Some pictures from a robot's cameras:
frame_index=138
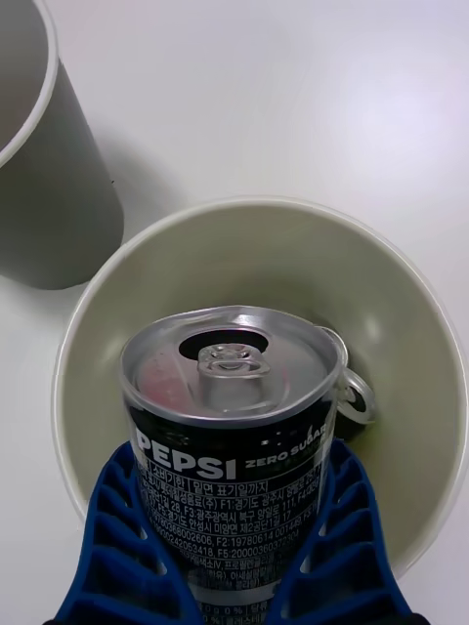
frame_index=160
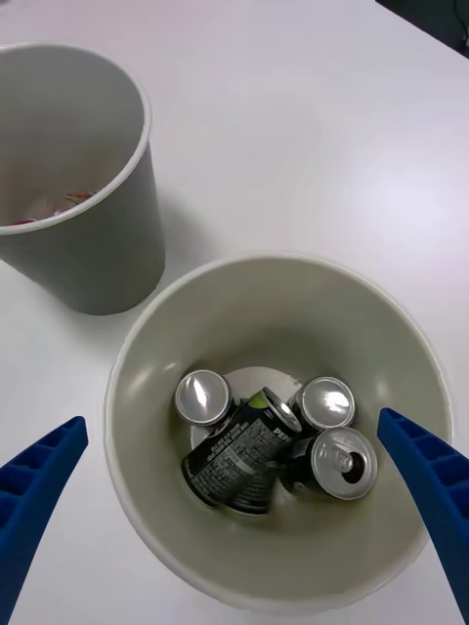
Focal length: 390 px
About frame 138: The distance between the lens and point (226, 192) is 46.3cm.
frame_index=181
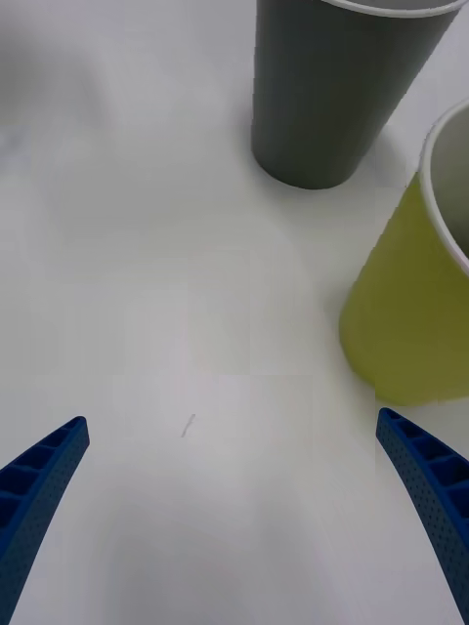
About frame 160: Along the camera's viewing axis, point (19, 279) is 50.7cm out.
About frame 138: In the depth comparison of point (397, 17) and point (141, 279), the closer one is point (141, 279).
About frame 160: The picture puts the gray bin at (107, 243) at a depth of 33.8cm.
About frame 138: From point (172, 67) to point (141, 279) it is 40.6cm.
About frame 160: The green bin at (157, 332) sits 26.8cm from the camera.
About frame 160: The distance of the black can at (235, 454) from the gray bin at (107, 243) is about 21.3cm.
